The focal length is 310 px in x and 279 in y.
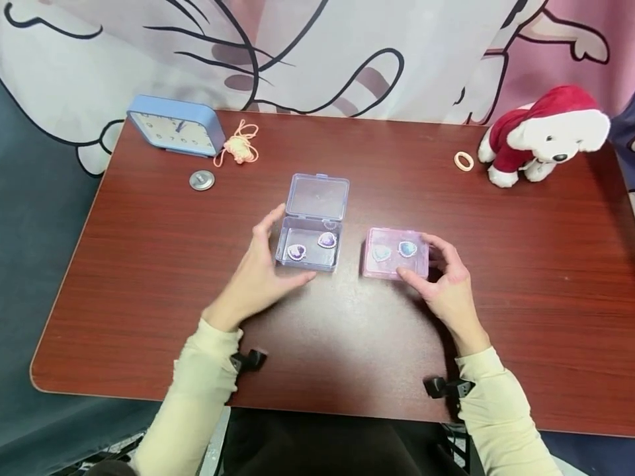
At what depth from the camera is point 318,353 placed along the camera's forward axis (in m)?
0.48

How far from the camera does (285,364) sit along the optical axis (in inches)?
18.65

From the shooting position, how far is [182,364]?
1.286ft

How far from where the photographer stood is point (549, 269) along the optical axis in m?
0.53

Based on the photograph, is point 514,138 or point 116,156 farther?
point 116,156

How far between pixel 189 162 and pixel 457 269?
0.53 metres

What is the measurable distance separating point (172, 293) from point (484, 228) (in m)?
0.56

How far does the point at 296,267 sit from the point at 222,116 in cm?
40.5

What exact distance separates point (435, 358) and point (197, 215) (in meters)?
0.49

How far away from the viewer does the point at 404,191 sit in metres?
0.58

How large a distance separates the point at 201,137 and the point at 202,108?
0.228 feet

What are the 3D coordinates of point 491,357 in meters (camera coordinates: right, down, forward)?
(0.231, 0.177, 0.406)

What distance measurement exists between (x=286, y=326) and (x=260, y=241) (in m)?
0.17

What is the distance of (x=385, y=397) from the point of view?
45.6cm

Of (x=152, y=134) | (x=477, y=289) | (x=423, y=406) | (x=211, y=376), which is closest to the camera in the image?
(x=211, y=376)

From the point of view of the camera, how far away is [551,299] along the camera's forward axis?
509mm

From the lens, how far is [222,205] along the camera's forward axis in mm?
579

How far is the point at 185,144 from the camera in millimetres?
604

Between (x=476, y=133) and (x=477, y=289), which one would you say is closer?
(x=477, y=289)

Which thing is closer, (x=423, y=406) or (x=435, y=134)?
(x=423, y=406)

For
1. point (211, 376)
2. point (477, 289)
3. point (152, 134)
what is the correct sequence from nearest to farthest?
point (211, 376)
point (477, 289)
point (152, 134)

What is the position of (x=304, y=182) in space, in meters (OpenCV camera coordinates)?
(-0.022, -0.106, 0.529)

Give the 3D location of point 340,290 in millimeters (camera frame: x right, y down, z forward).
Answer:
(39, 97, 518)
